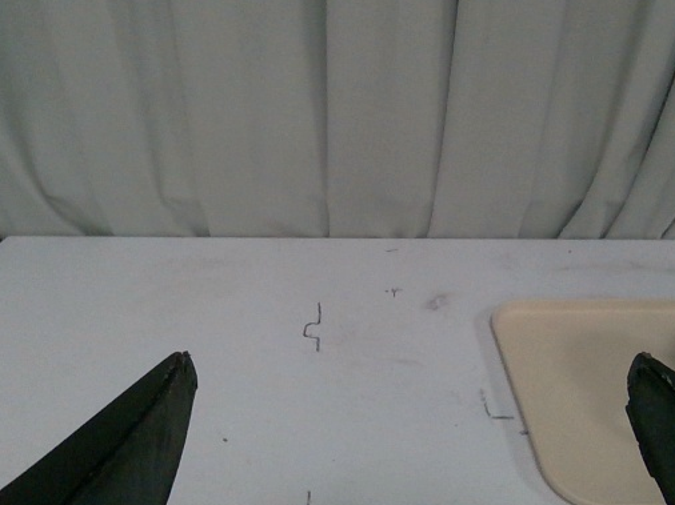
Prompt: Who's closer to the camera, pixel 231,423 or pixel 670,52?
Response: pixel 231,423

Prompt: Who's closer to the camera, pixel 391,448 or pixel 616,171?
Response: pixel 391,448

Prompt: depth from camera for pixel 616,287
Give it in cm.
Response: 55.7 cm

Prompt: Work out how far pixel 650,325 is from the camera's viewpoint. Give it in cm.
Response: 50.0 cm

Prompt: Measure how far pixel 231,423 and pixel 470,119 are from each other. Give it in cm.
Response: 36.1 cm

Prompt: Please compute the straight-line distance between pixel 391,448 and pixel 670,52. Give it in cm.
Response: 44.5 cm

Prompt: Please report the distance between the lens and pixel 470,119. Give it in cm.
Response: 52.9 cm

